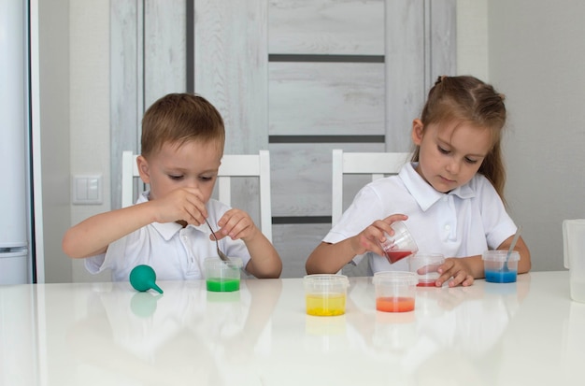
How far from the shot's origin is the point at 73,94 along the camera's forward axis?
244 cm

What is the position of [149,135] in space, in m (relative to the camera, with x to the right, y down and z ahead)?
(-0.36, -0.15, 1.56)

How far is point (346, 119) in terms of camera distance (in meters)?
2.61

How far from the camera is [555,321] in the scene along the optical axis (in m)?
0.94

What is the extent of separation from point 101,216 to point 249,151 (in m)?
1.23

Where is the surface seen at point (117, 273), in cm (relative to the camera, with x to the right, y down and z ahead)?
(-43, 20, 153)

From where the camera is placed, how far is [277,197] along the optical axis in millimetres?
2562

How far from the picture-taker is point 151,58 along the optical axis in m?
2.50

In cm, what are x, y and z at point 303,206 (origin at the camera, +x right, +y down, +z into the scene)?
(4, 5, 257)

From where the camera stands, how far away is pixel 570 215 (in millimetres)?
1969

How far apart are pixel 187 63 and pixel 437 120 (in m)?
1.25

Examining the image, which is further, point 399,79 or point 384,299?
point 399,79

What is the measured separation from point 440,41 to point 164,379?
2275 millimetres

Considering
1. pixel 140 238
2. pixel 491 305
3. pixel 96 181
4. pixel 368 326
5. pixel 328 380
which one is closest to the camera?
pixel 328 380

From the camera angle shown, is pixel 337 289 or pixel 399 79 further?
pixel 399 79

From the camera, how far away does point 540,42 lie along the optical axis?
2.18 meters

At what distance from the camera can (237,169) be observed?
1.76 meters

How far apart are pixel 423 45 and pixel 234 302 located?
185cm

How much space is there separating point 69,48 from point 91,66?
0.35 feet

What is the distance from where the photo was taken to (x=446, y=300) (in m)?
1.11

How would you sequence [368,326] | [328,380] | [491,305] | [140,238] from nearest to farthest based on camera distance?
[328,380]
[368,326]
[491,305]
[140,238]

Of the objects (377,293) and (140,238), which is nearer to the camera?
(377,293)

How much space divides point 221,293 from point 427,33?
1.82 m
